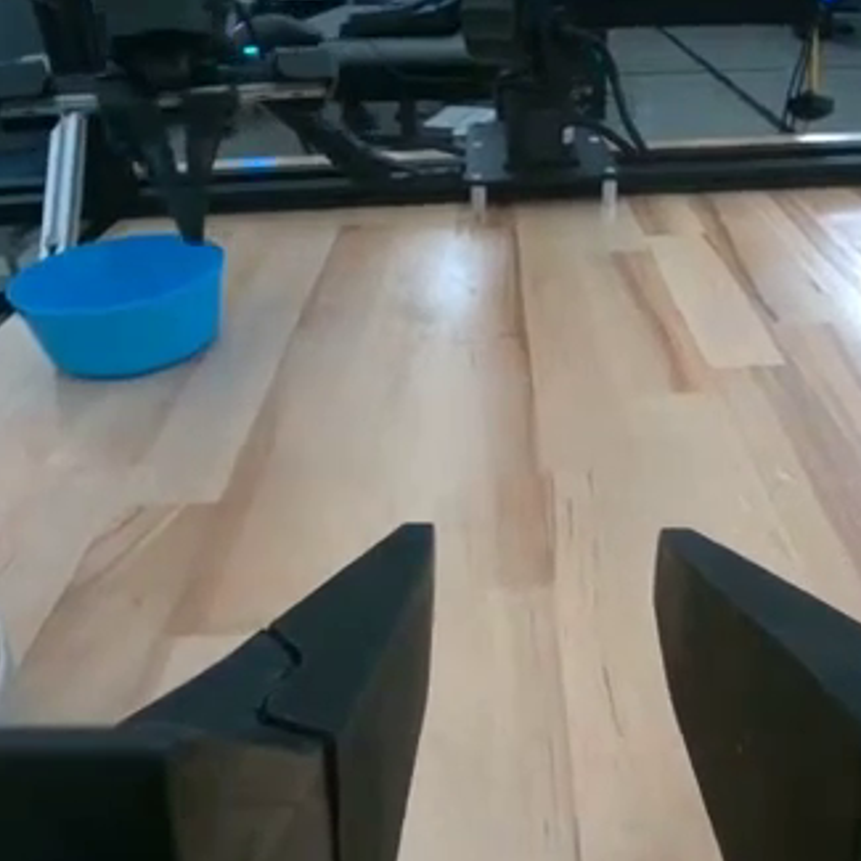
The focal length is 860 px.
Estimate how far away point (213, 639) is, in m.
0.301
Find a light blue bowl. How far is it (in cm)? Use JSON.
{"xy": [101, 321], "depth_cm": 45.2}
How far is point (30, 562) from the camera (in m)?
0.342
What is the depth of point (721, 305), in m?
0.519
